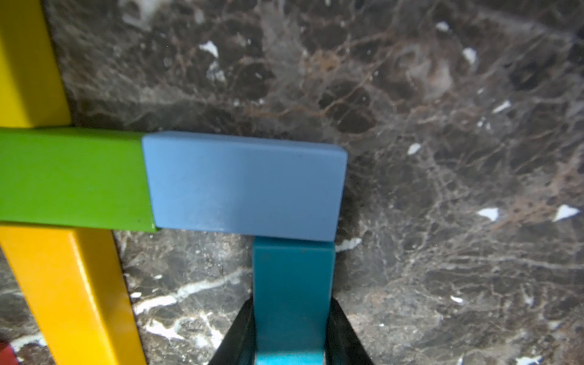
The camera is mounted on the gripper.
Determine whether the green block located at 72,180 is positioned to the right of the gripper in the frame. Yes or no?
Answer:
No.
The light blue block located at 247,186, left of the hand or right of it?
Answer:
Left.
